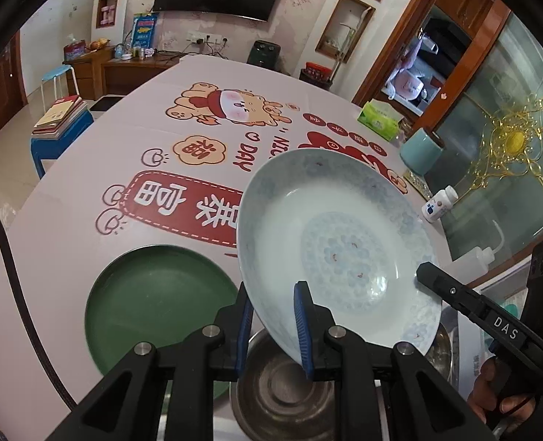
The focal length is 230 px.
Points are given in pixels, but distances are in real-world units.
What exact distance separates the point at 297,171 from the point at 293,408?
24.1cm

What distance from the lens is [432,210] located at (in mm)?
442

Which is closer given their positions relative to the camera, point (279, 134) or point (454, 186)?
point (279, 134)

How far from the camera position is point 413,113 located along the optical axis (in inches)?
52.09

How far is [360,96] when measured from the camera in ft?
4.330

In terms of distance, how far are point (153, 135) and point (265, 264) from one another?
0.352m

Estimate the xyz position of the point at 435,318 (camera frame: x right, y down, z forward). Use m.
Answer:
(0.135, 0.078, 0.137)

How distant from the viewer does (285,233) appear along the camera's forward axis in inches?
5.93

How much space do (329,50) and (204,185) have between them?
185.1 centimetres

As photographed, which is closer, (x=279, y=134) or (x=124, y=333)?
(x=124, y=333)

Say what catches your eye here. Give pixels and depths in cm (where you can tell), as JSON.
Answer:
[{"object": "pale blue patterned plate", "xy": [339, 247], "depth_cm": 16.0}, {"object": "white pill bottle", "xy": [440, 205], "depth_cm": 42.2}, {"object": "table", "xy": [89, 188], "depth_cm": 25.4}, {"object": "green plate", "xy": [155, 298], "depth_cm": 20.8}, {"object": "teal canister", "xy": [420, 151], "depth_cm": 54.6}, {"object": "squeeze bottle", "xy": [482, 256]}]

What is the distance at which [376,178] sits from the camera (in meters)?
0.188

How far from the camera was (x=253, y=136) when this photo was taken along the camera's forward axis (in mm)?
422

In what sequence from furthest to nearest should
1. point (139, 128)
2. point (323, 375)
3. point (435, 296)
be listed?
point (139, 128), point (435, 296), point (323, 375)

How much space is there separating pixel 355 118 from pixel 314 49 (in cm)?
132.8

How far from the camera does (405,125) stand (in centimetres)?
66.6

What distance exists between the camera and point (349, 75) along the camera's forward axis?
1535mm

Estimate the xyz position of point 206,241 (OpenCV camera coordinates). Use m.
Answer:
(-0.081, 0.026, 0.271)
